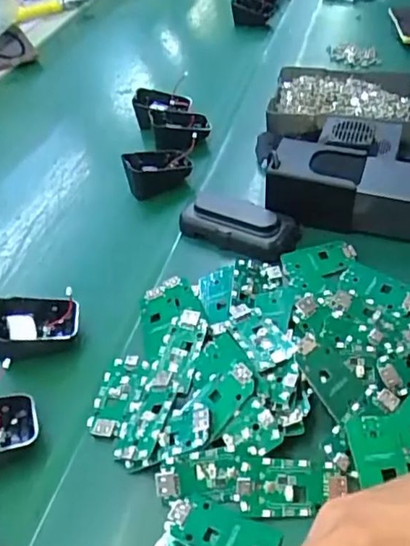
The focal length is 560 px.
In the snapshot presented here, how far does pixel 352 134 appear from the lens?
0.523 meters

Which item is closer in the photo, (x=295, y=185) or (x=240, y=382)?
(x=240, y=382)

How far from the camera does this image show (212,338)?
1.382 feet

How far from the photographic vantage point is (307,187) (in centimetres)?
48.8

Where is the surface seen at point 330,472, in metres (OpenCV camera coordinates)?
(0.076, 0.120, 0.343)

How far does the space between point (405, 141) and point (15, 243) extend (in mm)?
407

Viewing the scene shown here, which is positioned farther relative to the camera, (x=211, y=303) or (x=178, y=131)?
(x=178, y=131)

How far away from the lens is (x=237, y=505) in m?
0.347

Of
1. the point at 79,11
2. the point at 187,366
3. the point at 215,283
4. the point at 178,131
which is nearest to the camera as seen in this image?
the point at 187,366

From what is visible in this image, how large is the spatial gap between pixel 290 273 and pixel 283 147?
123 mm

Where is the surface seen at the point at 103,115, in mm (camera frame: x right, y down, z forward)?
(-202, -315, 1116)

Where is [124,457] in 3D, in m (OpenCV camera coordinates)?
(-0.051, 0.116, 0.368)

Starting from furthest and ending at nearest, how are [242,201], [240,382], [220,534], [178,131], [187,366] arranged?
[178,131], [242,201], [187,366], [240,382], [220,534]

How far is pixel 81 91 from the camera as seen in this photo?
3.558ft

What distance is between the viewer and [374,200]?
47.2 centimetres

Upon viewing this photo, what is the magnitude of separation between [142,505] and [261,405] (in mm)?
94

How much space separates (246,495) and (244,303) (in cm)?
14.2

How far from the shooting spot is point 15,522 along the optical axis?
14.64 inches

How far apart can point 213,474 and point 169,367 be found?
0.292ft

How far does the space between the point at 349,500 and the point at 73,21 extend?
105.1cm

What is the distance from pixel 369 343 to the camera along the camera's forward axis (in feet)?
1.312

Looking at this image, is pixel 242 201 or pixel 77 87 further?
pixel 77 87

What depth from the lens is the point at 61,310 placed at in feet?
1.520
